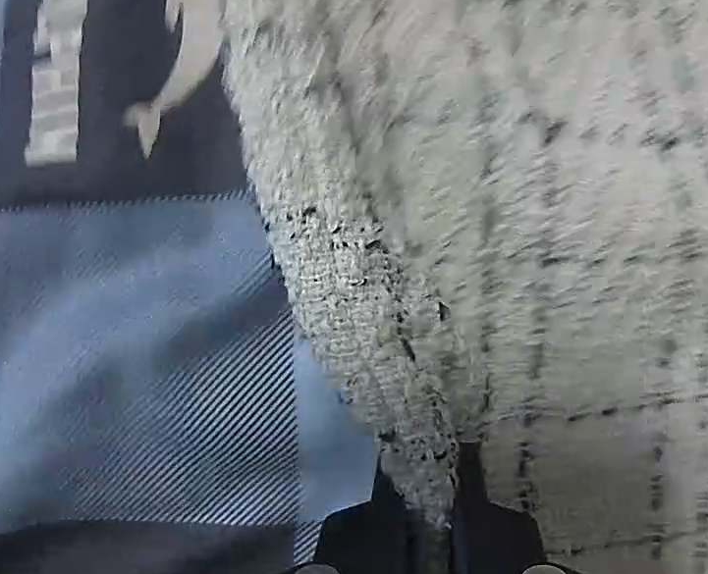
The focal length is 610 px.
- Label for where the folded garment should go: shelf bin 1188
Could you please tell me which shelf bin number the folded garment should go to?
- The folded garment should go to shelf bin 1188.
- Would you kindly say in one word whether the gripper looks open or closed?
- Closed
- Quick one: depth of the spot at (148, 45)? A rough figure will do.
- 0.14 m.
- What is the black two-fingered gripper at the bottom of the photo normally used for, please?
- Grasping and holding objects
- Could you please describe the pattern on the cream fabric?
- It has a plaid pattern made of dark, broken lines.
